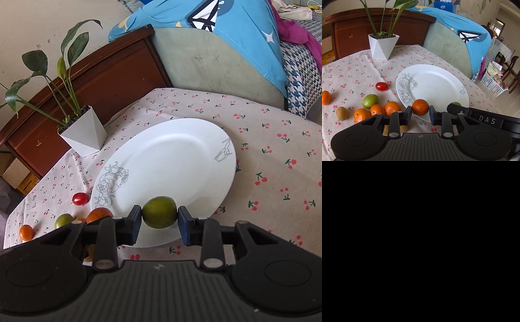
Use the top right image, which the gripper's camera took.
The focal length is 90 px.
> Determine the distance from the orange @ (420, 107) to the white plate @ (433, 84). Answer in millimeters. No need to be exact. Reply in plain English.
The distance of the orange @ (420, 107) from the white plate @ (433, 84) is about 127 millimetres.
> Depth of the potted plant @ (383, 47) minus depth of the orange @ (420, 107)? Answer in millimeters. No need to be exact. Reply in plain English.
From the viewpoint, the potted plant @ (383, 47) is farther than the orange @ (420, 107) by approximately 108 millimetres.
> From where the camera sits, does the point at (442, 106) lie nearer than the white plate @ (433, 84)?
Yes
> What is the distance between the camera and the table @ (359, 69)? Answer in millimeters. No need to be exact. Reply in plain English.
The camera's distance to the table @ (359, 69) comes out to 230 millimetres.
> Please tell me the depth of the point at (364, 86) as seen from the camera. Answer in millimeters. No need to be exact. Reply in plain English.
In camera coordinates, the point at (364, 86) has a depth of 196 millimetres.
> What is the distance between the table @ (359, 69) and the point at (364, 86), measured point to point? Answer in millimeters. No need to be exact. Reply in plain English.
The vector from the table @ (359, 69) to the point at (364, 86) has a length of 76 millimetres.
